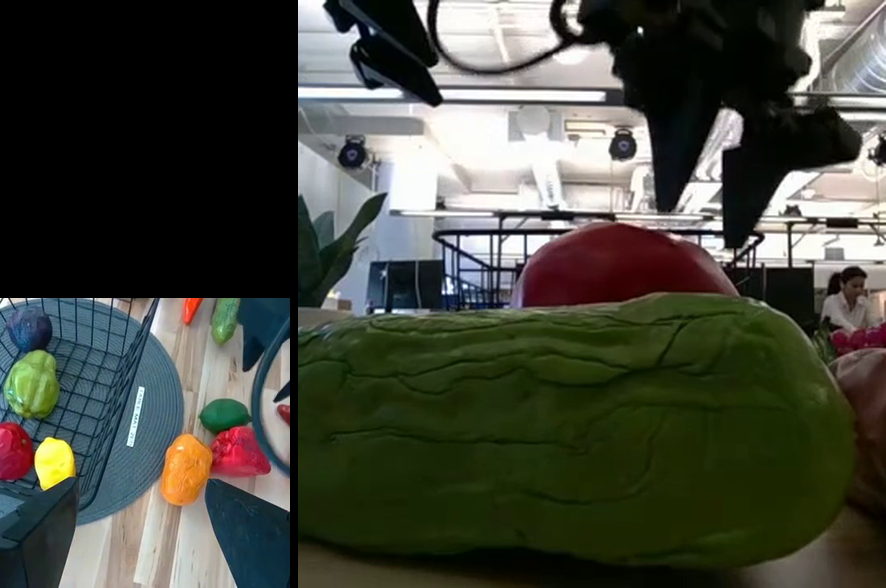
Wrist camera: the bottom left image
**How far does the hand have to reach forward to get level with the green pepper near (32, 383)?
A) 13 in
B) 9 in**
B

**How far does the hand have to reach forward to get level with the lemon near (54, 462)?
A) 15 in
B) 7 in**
B

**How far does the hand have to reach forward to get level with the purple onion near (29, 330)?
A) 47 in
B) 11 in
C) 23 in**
B

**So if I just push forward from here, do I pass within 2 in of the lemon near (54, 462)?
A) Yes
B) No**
B

